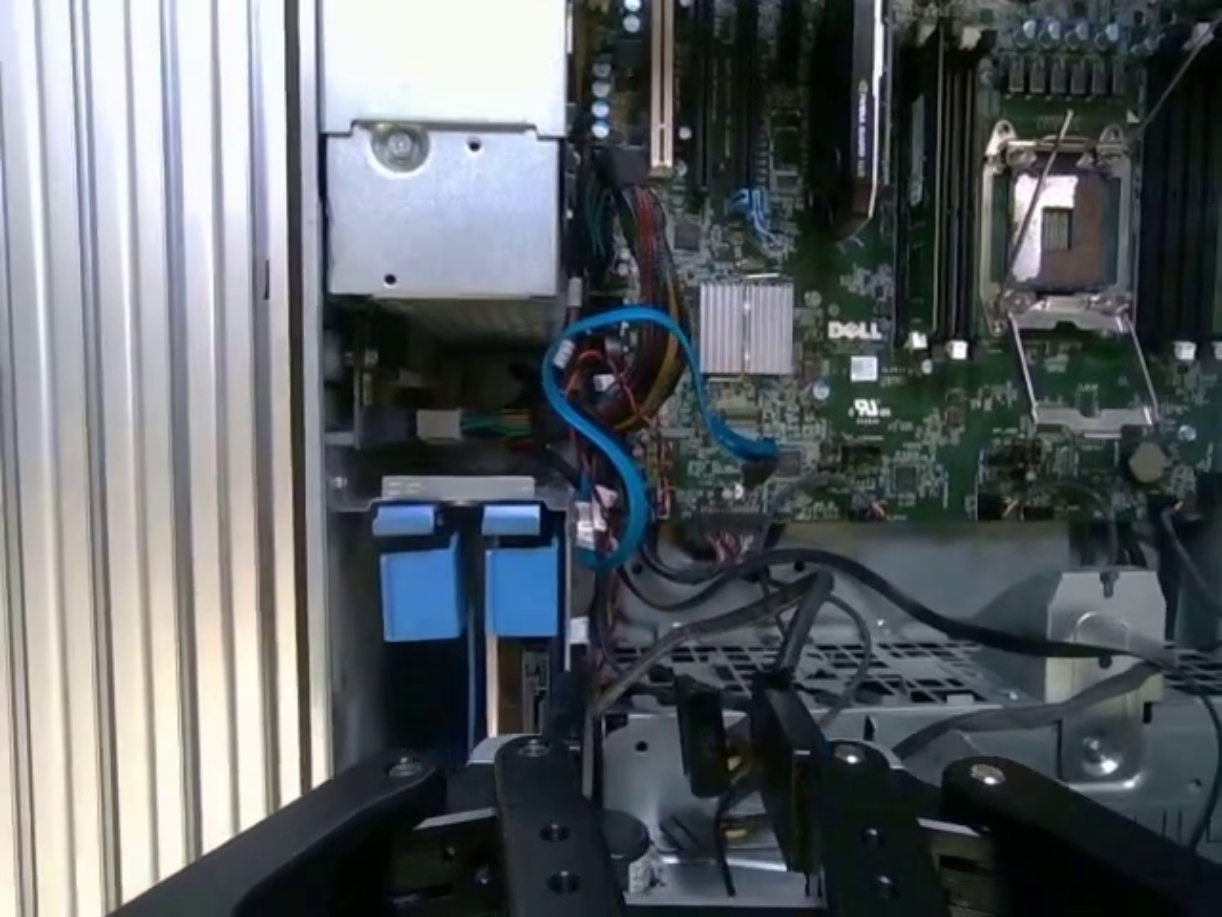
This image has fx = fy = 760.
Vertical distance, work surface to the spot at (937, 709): 93 mm
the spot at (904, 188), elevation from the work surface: 26 mm
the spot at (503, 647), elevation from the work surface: 144 mm
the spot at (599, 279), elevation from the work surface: 30 mm
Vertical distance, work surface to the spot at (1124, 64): 20 mm
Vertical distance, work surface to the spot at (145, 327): 0 mm
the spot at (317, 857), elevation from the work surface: 278 mm
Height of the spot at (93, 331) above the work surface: 0 mm
